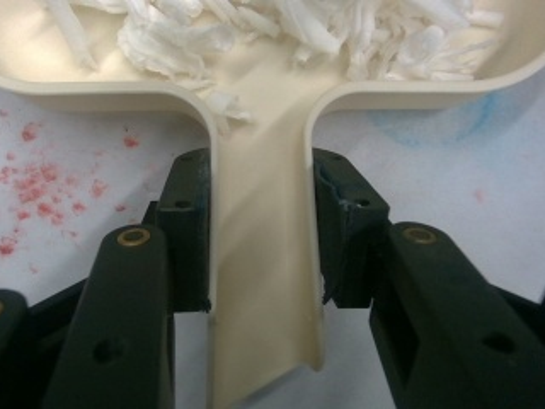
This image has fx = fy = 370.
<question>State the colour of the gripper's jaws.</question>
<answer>The gripper's jaws are black.</answer>
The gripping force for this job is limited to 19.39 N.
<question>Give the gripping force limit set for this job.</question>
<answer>The gripping force limit is 19.39 N.</answer>
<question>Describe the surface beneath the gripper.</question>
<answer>It is a white surface with red specks and a faint blue mark on it.</answer>
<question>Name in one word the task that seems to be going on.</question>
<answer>Cleaning</answer>
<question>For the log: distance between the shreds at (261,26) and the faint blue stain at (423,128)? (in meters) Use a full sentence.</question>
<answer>The distance of the shreds at (261,26) from the faint blue stain at (423,128) is about 0.061 meters.</answer>
